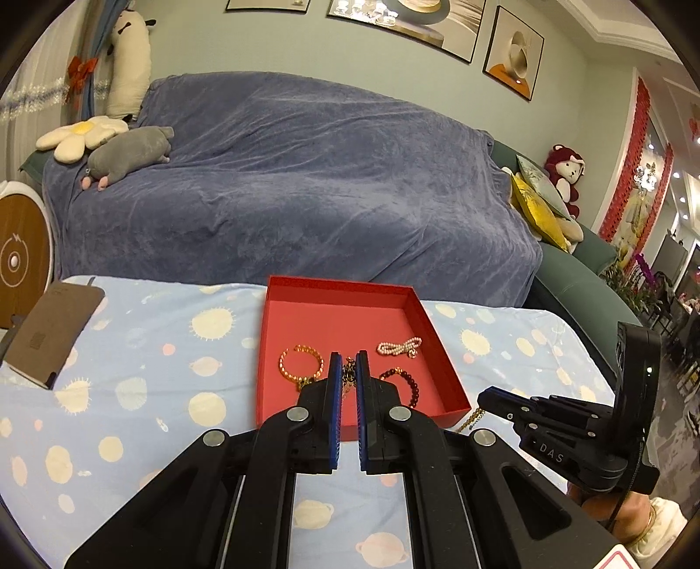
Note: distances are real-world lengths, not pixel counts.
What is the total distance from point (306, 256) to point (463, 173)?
100.5 cm

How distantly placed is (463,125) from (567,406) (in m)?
1.726

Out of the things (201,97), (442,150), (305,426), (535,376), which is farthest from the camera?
(442,150)

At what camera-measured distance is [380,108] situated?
116.1 centimetres

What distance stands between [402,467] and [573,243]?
204.6 centimetres

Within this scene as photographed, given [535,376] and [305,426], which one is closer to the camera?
[305,426]

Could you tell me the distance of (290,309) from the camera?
42.1 centimetres

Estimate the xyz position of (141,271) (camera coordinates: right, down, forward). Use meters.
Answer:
(-0.733, -0.079, 0.735)

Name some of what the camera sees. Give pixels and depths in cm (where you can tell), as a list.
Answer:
- thin chain (349, 372)
- blue throw (285, 184): 89.4 cm
- red tray (427, 322): 40.1 cm
- brown notebook (53, 328)

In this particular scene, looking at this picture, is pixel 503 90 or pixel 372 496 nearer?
pixel 372 496

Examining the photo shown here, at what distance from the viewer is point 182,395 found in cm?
25.6

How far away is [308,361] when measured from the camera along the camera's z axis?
1.149 ft

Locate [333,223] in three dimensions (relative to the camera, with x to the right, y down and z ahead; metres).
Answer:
(-0.057, -0.223, 0.838)

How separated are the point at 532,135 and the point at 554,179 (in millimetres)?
398

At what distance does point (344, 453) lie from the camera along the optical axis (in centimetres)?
25.9

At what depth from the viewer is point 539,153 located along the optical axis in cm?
156.8

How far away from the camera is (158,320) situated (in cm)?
32.7

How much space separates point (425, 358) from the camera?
0.394 meters
